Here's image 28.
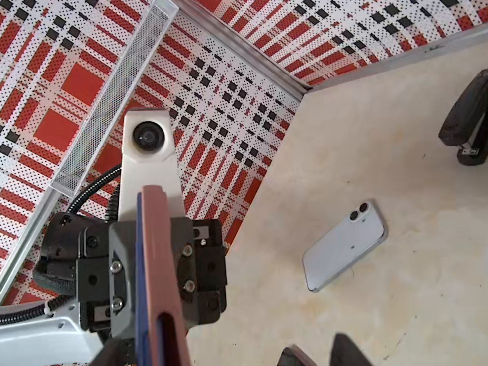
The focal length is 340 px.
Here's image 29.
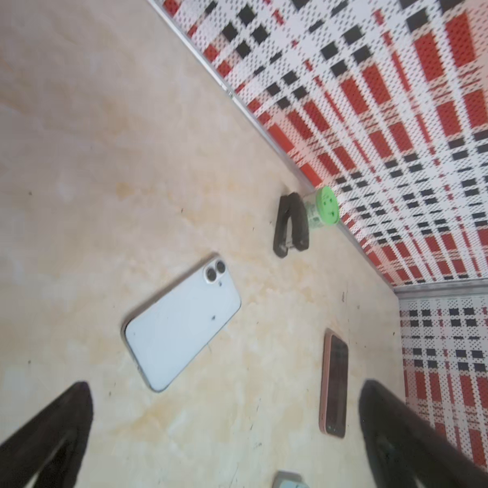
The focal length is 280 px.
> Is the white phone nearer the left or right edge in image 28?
right
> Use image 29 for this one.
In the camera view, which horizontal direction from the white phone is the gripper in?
right
